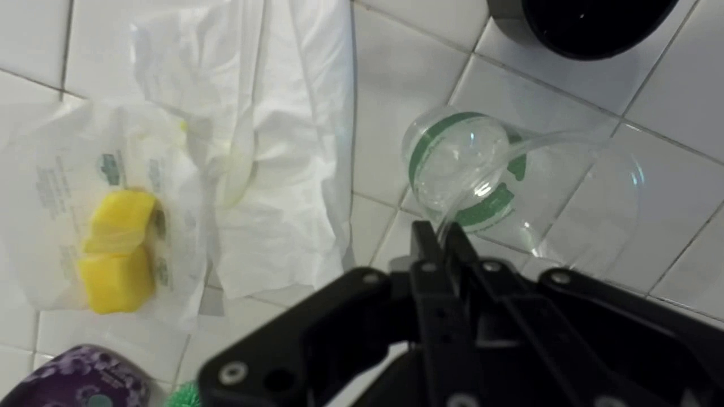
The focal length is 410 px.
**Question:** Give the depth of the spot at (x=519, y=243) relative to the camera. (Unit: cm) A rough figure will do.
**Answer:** 31

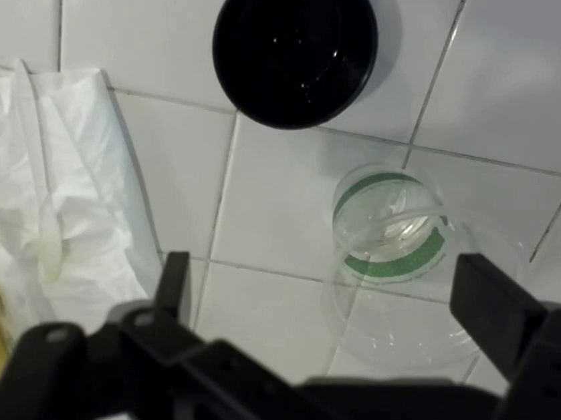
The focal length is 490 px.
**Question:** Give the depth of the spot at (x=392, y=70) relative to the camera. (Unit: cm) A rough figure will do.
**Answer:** 30

